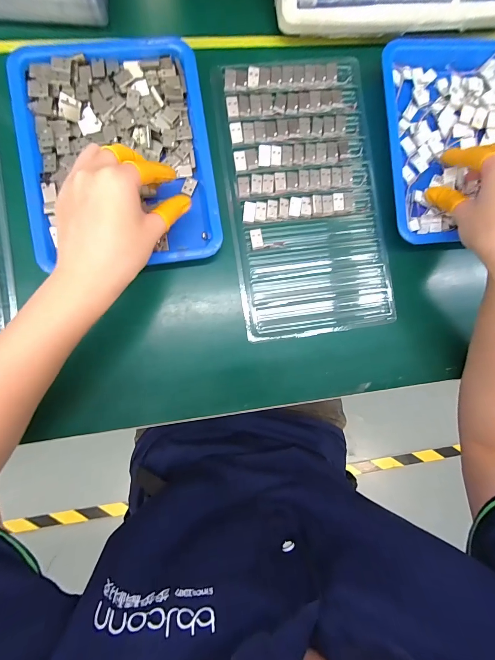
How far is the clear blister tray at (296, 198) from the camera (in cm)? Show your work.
Opposite edges: (285, 61), (321, 334)
Real span ≈ 29.9 cm
Span in pixels = √((321 - 285)² + (334 - 61)²) = 275 px
Focal length ≈ 290 px
Distance from the camera = focal length · real span / span in pixels = 290 · 29.9 / 275 = 31.5 cm
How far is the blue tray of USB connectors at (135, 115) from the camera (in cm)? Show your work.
Opposite edges: (119, 39), (151, 265)
Real span ≈ 22.5 cm
Span in pixels = √((151 - 119)² + (265 - 39)²) = 228 px
Distance from the camera = focal length · real span / span in pixels = 290 · 22.5 / 228 = 28.6 cm
